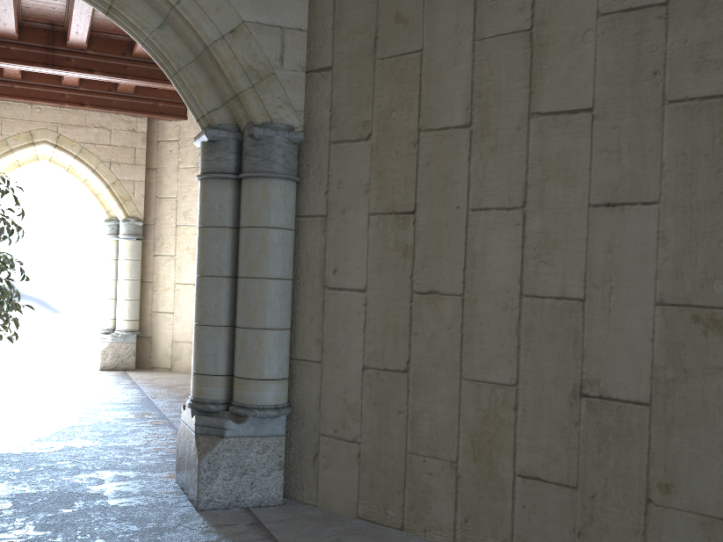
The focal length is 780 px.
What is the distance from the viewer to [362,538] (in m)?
3.15

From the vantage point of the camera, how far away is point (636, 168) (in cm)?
274

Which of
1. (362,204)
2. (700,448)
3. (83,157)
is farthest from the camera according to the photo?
(83,157)

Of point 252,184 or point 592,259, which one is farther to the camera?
point 252,184

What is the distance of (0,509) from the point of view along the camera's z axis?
3.29 meters

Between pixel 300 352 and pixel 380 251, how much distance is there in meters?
0.66

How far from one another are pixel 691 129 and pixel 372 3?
5.04 feet

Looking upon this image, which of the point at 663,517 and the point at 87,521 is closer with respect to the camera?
the point at 663,517

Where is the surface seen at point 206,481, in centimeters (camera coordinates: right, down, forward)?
(-69, 94, 342)

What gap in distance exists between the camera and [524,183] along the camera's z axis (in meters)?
3.00

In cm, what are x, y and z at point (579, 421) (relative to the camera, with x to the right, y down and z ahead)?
(79, 54, 281)

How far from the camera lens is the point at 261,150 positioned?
3.56 meters

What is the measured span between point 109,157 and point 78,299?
2.52m

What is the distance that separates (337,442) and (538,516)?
3.28ft

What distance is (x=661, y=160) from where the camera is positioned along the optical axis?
2690 millimetres

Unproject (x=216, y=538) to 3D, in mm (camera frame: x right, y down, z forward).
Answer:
(-581, 1070, 3051)

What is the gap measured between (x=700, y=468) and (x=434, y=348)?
1094 millimetres

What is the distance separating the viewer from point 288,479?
145 inches

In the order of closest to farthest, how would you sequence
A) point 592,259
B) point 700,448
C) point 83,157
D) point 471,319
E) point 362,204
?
point 700,448
point 592,259
point 471,319
point 362,204
point 83,157

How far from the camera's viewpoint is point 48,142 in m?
8.61

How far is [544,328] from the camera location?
2918mm

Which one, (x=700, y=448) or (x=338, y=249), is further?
(x=338, y=249)

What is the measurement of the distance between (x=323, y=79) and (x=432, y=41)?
0.60 metres
